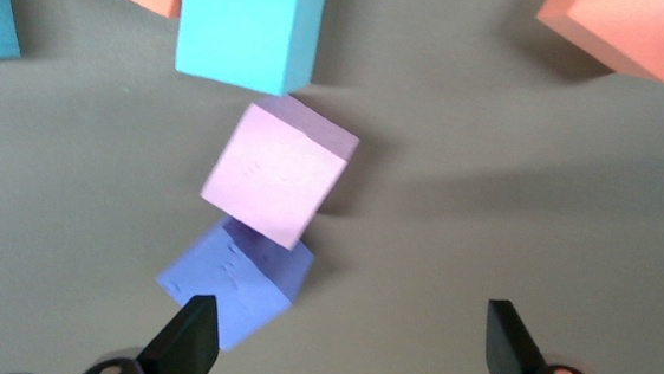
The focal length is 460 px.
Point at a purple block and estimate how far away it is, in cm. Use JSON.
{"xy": [236, 281], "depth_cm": 27.2}
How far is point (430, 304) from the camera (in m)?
0.331
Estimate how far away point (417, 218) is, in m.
0.315
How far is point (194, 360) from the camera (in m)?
0.131
